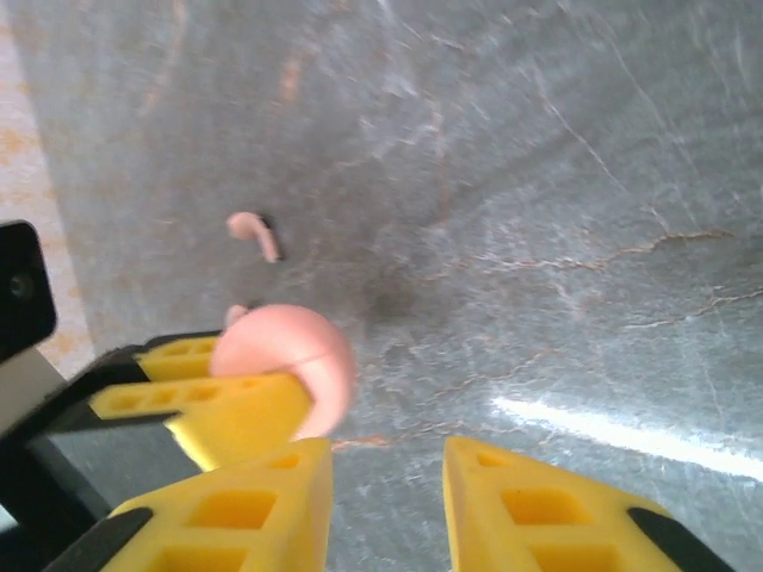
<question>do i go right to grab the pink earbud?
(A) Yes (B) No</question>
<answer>B</answer>
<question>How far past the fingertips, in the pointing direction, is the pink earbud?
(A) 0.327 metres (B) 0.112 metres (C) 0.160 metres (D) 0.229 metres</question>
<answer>C</answer>
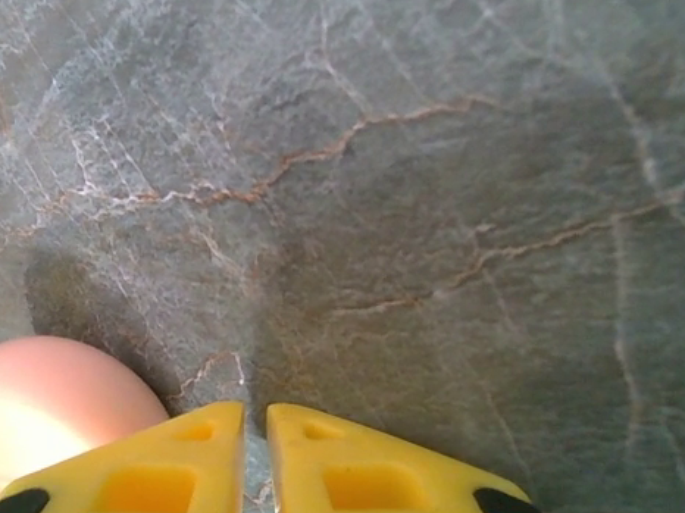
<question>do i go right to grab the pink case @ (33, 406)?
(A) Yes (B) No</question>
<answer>B</answer>
